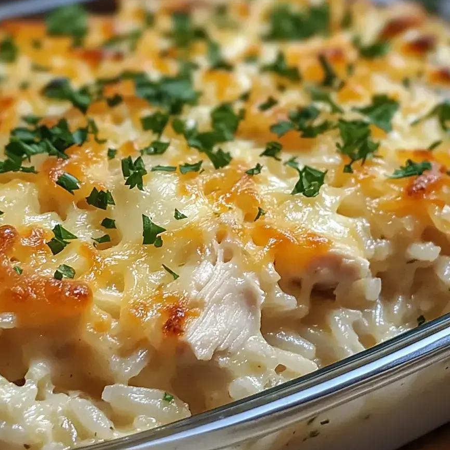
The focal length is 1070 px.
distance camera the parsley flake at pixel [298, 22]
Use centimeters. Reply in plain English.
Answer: The estimated depth of the parsley flake at pixel [298, 22] from the camera is 41.3 cm.
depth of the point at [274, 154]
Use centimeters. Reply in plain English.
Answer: Measured from the camera, the point at [274, 154] is 31.4 cm away.
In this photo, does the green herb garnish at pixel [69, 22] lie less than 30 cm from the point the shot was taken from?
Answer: no
